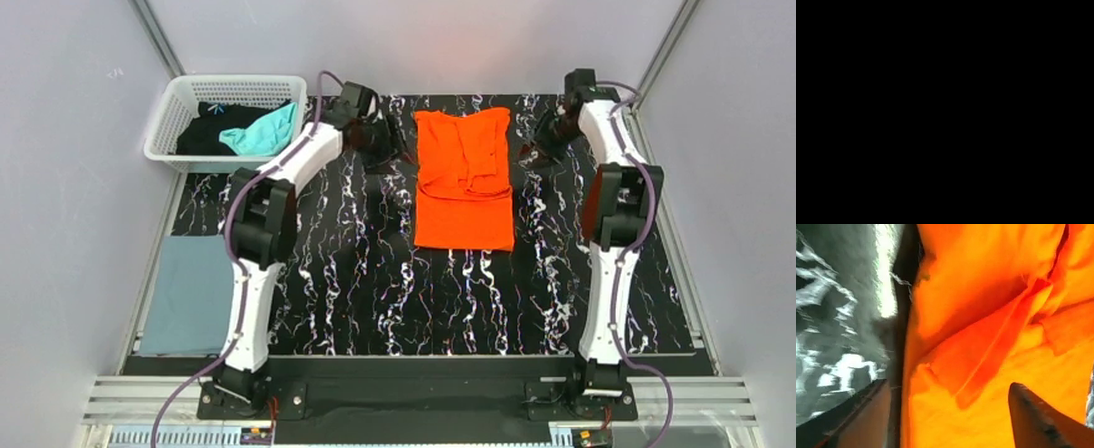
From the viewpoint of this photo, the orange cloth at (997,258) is 20.0 cm away.
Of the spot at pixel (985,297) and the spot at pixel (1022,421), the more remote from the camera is the spot at pixel (985,297).
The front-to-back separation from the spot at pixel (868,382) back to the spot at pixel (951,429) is 4.4 cm.
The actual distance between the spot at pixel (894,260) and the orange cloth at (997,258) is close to 6.0 cm.
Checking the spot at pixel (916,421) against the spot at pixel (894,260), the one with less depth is the spot at pixel (894,260).
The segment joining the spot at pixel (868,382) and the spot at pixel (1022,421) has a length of 10.3 cm.
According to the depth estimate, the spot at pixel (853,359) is 18.5 cm from the camera.
